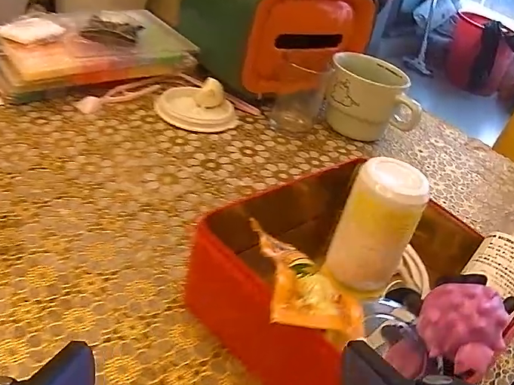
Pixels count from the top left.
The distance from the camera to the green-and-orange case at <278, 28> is 550 mm.
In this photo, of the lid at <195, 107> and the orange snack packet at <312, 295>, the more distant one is the lid.
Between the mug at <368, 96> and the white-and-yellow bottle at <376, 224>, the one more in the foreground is the white-and-yellow bottle.
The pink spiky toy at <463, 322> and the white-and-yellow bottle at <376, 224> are 74 mm apart.
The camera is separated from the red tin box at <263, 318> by 302 mm.
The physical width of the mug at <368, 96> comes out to 95 mm.
